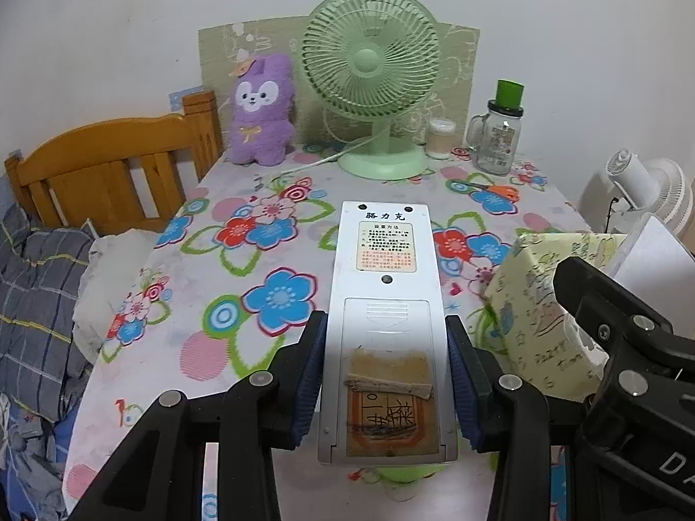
The true width of the white remote control is 4.3 cm.
The green desk fan appears at a camera distance of 41.1 cm.
In camera coordinates, the flowered tablecloth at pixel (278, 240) has a depth of 40.1 cm.
Measured from the camera, the closer of the bin and the white remote control is the white remote control.
A straight line from the flowered tablecloth to the white remote control at pixel (386, 291) would be 31.6 cm long.
